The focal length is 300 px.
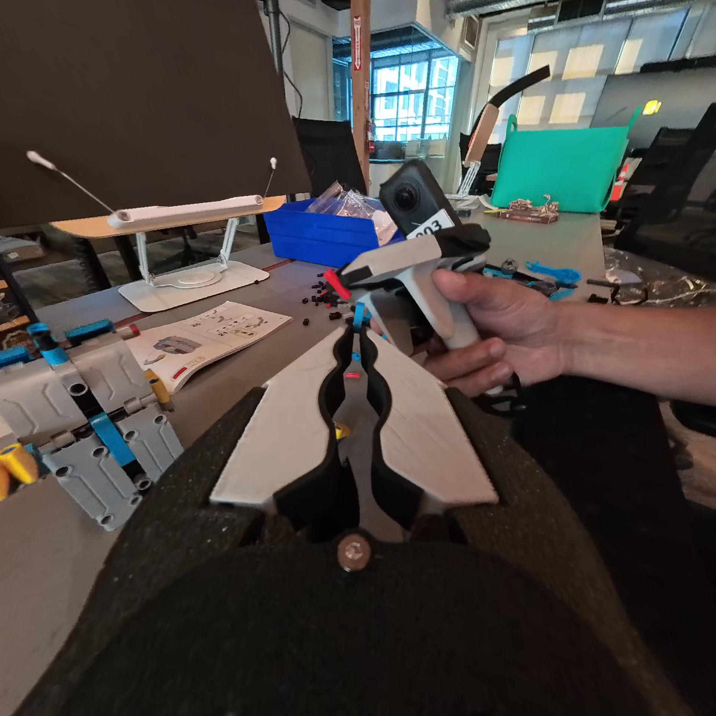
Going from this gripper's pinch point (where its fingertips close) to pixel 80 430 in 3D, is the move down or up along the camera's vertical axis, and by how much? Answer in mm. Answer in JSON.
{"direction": "down", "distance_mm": 54}

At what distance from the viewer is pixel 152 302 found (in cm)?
48.0

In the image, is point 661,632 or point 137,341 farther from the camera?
point 137,341

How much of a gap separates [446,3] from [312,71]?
232.8cm

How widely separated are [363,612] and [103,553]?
221 mm

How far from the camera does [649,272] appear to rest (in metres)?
0.966

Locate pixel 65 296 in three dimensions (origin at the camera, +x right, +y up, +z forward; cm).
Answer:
(-215.3, 45.1, 221.0)

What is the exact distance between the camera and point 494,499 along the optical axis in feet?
0.211

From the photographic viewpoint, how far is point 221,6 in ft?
1.467

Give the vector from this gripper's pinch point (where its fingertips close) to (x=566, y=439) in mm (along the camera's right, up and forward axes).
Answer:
(153, -75, 68)

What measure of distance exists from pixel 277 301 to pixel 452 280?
365 mm

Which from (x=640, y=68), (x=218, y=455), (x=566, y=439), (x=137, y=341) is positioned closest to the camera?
(x=218, y=455)

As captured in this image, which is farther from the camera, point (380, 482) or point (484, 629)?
point (380, 482)

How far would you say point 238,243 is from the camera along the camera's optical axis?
3.214 meters

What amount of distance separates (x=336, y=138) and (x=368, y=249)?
1511 mm

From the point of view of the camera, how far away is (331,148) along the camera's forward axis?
5.409ft

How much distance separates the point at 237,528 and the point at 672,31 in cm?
761.3

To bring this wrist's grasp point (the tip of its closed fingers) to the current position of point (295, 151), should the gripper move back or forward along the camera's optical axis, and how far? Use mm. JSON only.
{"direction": "forward", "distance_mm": 388}

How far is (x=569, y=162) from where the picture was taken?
3.559 ft

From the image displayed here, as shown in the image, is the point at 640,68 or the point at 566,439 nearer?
the point at 566,439

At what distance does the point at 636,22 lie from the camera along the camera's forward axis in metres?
4.424

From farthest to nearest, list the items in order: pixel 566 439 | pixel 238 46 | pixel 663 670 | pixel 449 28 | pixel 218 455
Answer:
pixel 449 28, pixel 238 46, pixel 566 439, pixel 663 670, pixel 218 455

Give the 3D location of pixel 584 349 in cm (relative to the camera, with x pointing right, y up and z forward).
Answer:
(17.6, 0.7, 23.3)

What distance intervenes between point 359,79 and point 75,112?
4566 millimetres

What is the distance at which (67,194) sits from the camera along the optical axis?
1.136 ft

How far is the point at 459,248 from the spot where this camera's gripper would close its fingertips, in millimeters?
87

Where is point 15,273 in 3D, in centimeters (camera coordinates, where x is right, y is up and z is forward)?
(-309.8, 76.3, 271.4)
